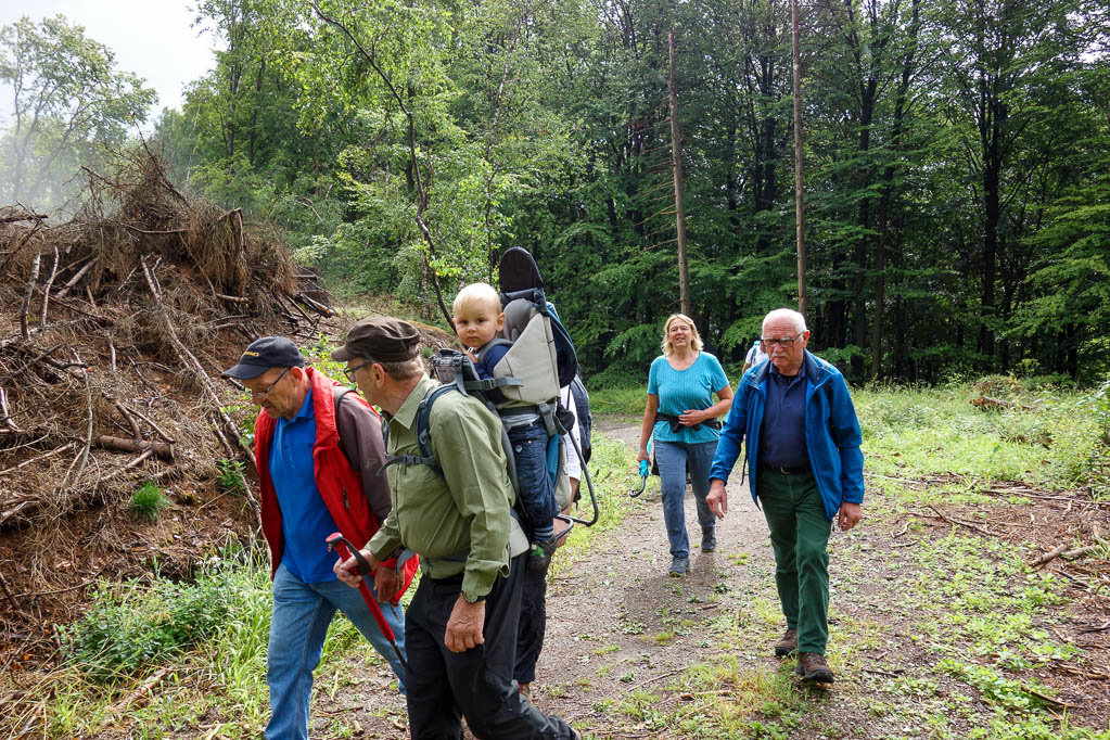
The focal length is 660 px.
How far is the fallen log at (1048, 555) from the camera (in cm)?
499.2
